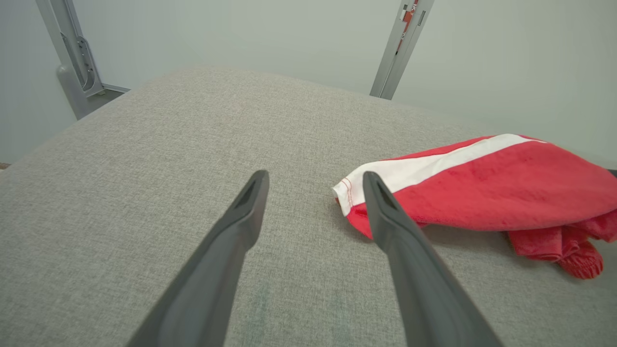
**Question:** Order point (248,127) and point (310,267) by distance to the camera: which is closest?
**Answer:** The nearer one is point (310,267).

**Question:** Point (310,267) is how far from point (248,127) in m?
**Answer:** 0.171 m

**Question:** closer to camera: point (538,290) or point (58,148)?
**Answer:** Point (538,290), I think.

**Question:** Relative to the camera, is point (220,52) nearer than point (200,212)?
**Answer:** no

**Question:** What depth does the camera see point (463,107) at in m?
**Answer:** I'd say 0.713 m.

